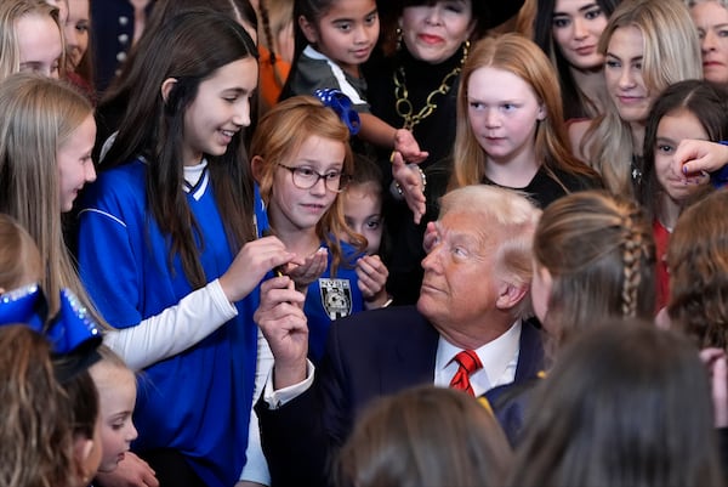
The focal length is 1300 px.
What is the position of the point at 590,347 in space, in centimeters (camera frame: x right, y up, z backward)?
(31, -14, -179)

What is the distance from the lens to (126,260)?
127 inches

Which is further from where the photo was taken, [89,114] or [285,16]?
[285,16]

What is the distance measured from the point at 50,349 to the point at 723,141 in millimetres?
2242

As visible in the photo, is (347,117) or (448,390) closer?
(448,390)

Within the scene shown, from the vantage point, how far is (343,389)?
3072 mm

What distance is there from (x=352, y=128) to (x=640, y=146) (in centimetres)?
93

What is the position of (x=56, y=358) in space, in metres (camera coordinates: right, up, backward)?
(-0.53, -0.20, -2.24)

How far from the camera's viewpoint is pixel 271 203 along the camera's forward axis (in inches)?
152

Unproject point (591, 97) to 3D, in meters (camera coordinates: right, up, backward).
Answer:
(0.79, 0.51, -4.55)

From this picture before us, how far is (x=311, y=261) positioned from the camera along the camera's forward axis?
360cm

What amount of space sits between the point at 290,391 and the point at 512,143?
1223 mm

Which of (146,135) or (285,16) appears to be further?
(285,16)

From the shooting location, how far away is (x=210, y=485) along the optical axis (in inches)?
132

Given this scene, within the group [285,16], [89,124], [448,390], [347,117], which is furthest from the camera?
[285,16]

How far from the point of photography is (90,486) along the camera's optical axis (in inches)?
120

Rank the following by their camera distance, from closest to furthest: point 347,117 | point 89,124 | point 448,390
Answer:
point 448,390 → point 89,124 → point 347,117

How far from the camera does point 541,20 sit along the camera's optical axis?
4.57 metres

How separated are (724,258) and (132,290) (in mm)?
1452

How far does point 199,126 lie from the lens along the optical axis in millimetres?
3367

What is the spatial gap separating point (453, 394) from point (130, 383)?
3.45 ft

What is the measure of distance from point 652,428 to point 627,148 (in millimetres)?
2487

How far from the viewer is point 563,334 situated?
96.0 inches
